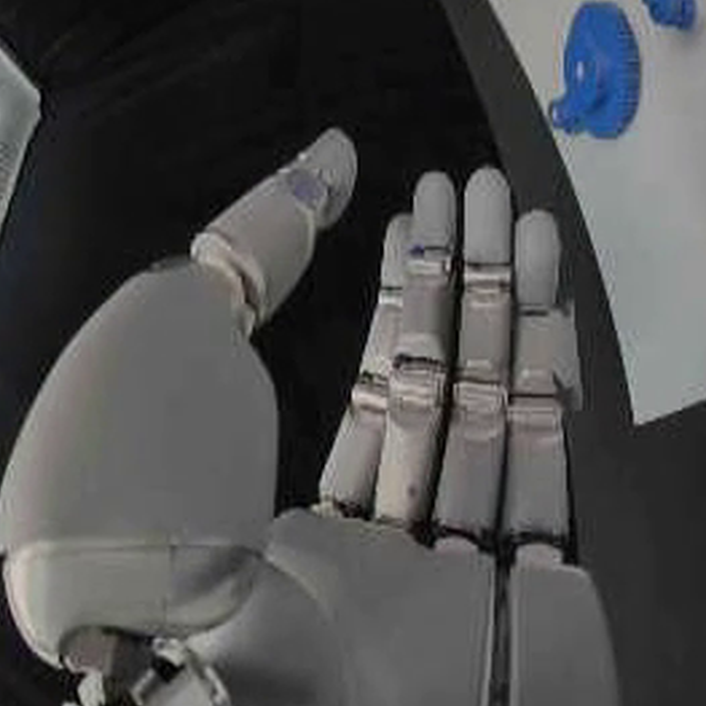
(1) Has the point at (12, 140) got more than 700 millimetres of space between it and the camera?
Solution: Yes.
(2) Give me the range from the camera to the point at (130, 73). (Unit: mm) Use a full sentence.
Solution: From the viewpoint of this photo, the point at (130, 73) is 961 millimetres away.
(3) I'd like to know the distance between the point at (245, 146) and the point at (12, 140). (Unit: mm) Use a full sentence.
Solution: The point at (245, 146) and the point at (12, 140) are 1285 millimetres apart.
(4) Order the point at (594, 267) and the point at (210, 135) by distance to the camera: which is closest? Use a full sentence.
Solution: Between the point at (594, 267) and the point at (210, 135), the one that comes first in depth is the point at (594, 267).
